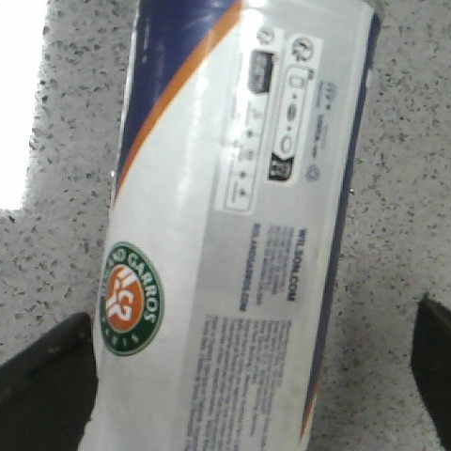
Depth aside, aligning with the can seen at (245,91) needs a move of 0 cm left and 6 cm up.
The depth of the can seen at (245,91) is 10 cm.
